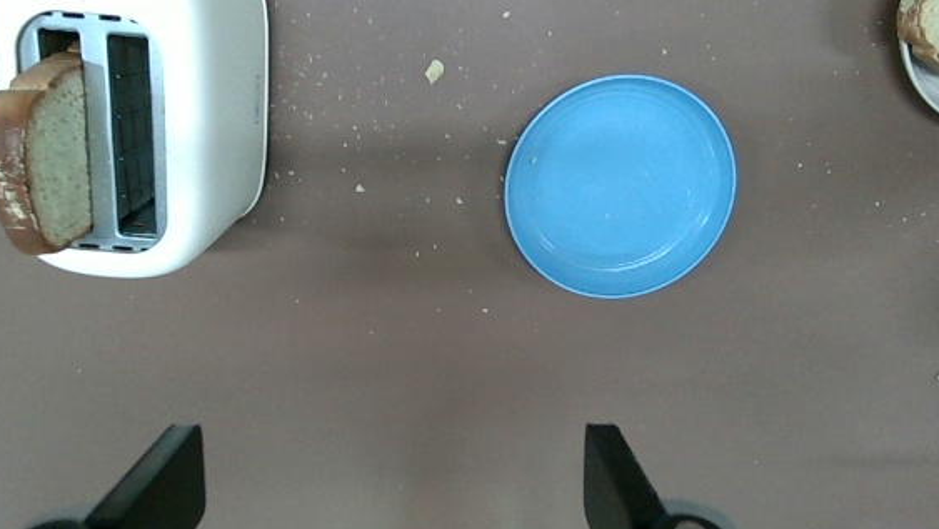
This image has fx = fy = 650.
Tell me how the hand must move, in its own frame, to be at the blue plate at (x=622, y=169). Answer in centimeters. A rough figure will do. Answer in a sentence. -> The fingertips will meet the blue plate at (x=622, y=169) after a gripper-frame move of 17 cm to the right, 5 cm up and 41 cm forward.
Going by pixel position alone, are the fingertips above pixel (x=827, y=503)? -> Yes.
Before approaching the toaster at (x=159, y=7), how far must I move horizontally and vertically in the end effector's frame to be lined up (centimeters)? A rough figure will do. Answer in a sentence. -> The sideways and vertical offset from the gripper's axis to the toaster at (x=159, y=7) is 15 cm to the left and 15 cm up.
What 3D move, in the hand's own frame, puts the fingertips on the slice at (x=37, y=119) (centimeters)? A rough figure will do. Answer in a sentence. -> The fingertips will meet the slice at (x=37, y=119) after a gripper-frame move of 20 cm to the left, 9 cm up and 19 cm forward.
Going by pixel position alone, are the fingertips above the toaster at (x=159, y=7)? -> No.
